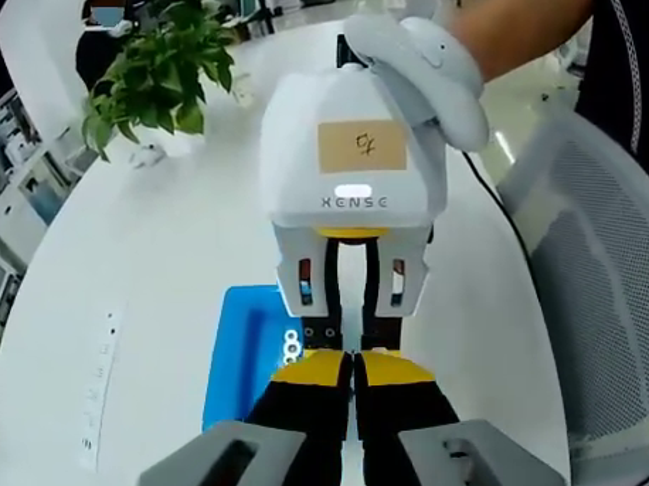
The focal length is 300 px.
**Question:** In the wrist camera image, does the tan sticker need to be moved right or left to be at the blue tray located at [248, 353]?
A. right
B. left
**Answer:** B.

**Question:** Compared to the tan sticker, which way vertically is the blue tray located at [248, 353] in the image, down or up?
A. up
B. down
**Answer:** B.

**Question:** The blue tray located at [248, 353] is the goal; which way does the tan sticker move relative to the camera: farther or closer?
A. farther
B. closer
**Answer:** A.

